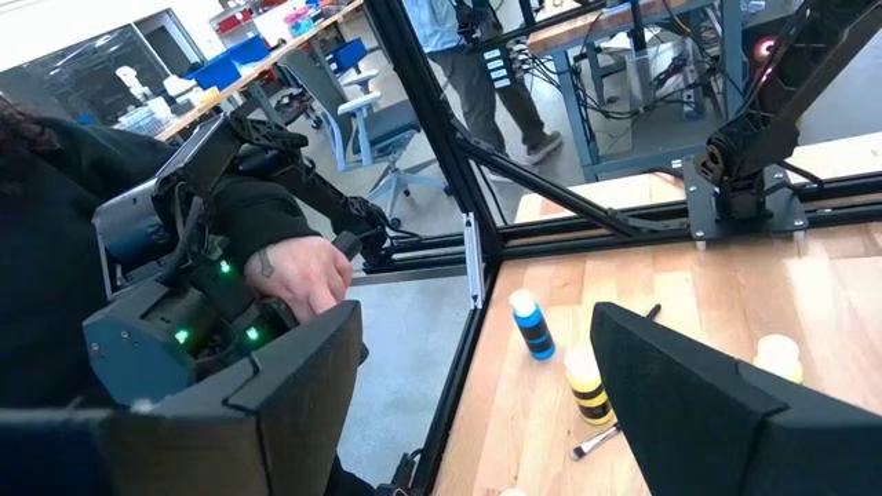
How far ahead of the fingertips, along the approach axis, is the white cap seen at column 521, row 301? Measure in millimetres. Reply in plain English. About 384mm along the axis.
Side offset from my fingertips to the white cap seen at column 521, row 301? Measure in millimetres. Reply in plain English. 88mm right, roughly.
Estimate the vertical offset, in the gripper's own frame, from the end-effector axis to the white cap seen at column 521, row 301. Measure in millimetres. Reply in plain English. You'd move 197mm down.
